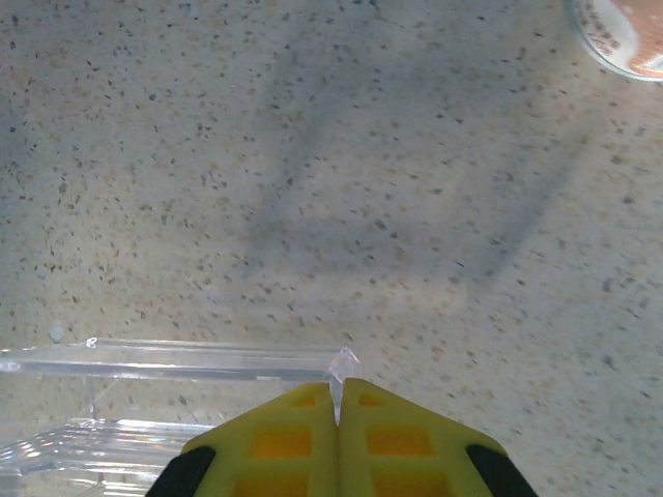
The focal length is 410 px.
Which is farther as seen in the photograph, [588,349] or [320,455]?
[588,349]

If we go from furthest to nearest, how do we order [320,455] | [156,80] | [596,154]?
[156,80]
[596,154]
[320,455]

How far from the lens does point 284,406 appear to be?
7.7 cm

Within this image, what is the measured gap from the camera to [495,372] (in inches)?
6.89

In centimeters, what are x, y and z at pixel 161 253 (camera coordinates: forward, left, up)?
(19.1, 8.1, 0.0)

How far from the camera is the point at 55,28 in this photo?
193 mm

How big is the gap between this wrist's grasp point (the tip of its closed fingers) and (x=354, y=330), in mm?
89

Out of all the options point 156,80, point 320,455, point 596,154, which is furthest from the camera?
point 156,80

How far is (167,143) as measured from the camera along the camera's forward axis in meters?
0.19

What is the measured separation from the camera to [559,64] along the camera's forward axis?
0.550ft

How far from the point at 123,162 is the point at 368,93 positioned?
0.12 meters

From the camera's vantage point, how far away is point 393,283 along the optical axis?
0.586 feet

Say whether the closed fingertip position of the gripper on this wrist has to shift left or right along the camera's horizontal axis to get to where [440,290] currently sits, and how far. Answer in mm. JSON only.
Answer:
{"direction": "right", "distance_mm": 45}

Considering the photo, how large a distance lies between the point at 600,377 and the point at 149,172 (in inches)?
8.67

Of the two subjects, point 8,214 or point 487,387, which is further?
point 8,214

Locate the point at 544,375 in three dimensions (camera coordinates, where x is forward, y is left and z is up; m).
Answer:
(0.173, -0.091, -0.053)

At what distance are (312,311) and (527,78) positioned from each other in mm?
136

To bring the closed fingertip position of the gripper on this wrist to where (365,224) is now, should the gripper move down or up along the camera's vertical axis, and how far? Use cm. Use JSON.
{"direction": "up", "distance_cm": 4.7}

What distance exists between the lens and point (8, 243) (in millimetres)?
200

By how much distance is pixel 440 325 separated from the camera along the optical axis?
0.18 metres

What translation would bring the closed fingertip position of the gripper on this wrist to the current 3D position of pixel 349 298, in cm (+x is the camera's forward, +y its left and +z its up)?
(8.8, -0.6, 1.4)

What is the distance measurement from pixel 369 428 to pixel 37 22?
240mm

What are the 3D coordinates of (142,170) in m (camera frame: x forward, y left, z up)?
(0.190, 0.090, 0.039)

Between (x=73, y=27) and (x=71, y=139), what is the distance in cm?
5.3

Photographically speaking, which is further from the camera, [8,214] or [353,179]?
[8,214]

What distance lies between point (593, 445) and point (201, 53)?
0.804ft

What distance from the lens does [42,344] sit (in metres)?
0.20
